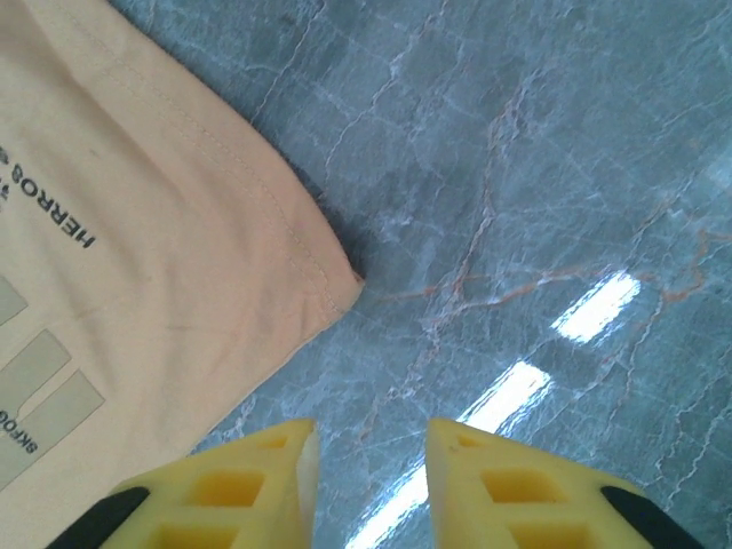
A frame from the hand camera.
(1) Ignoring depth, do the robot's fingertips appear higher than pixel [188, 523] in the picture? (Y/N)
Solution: Y.
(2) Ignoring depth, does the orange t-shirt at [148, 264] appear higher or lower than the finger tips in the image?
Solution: The orange t-shirt at [148, 264] is higher in the image.
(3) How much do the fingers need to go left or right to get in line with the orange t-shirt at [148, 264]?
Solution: Should be 8.5 centimetres left.
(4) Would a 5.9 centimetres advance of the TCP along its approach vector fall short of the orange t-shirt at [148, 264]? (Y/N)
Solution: Y
